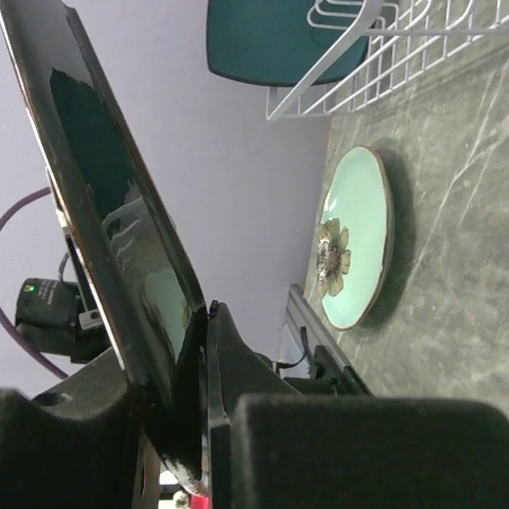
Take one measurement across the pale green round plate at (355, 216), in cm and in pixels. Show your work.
True span ≈ 19.3 cm
Edge pixels: (349, 328), (357, 147)
Span in pixels = sqrt((357 - 349)^2 + (328 - 147)^2) = 181 px
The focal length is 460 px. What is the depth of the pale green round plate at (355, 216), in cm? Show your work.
Depth = focal length * true span / span in pixels = 460 * 19.3 / 181 = 49.0 cm
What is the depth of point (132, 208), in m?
0.11
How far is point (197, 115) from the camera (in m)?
0.72
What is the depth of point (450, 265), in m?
0.35
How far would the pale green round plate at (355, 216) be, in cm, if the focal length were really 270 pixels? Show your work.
Depth = focal length * true span / span in pixels = 270 * 19.3 / 181 = 28.8 cm
